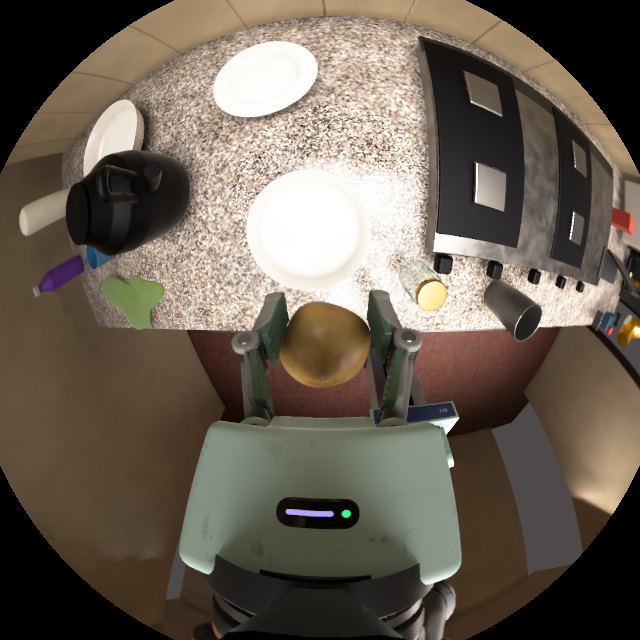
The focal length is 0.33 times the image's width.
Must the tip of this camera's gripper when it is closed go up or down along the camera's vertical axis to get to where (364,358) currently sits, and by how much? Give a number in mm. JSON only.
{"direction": "down", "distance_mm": 29}

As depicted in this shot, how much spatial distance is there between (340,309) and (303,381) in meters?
0.056

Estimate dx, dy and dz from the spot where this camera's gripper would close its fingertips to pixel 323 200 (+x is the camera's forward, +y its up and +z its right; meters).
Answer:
(0.224, 0.225, 0.002)

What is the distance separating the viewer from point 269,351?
113 mm

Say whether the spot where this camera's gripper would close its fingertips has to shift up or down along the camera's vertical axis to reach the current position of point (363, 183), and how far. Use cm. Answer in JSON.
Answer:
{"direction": "up", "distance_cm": 26.1}

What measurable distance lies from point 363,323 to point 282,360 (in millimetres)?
60

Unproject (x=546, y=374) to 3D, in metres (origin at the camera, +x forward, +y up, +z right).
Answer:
(1.619, -0.744, 3.092)

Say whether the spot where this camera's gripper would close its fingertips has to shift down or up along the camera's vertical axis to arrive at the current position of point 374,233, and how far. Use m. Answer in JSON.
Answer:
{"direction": "up", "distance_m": 0.174}

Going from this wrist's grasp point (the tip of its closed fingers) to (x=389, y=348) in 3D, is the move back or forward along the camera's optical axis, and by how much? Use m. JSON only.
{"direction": "back", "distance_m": 0.021}

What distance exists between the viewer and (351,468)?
0.141 feet

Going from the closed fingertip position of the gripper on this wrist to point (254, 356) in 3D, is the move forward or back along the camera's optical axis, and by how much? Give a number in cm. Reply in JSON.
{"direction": "back", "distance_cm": 4.2}

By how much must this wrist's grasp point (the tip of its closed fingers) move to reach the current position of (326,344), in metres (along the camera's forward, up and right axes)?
(-0.011, -0.017, -0.001)

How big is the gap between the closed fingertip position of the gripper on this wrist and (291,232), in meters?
0.324

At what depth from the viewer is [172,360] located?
152.0 centimetres

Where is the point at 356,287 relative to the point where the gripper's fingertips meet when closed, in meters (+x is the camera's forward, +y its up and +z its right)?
(0.329, 0.070, 0.077)

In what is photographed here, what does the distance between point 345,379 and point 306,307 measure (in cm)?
5.8

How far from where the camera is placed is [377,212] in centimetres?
37.4

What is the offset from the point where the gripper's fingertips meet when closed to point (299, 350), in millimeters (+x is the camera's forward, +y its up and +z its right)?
(-7, -22, -17)

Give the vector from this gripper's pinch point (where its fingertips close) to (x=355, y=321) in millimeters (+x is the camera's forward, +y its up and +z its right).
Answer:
(-6, -4, 17)

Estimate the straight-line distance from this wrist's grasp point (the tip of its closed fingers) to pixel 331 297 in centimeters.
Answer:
35.1
